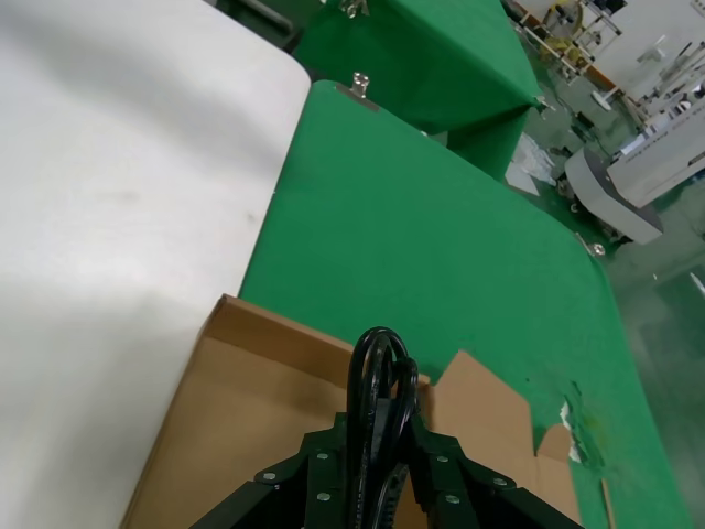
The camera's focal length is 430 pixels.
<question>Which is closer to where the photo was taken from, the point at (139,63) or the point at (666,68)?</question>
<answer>The point at (139,63)</answer>
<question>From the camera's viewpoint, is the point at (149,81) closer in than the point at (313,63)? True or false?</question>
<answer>True</answer>
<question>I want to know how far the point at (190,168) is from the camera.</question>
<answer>About 399 millimetres</answer>
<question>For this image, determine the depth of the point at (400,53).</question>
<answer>About 1041 millimetres</answer>
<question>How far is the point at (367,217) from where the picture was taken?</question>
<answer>About 498 millimetres</answer>
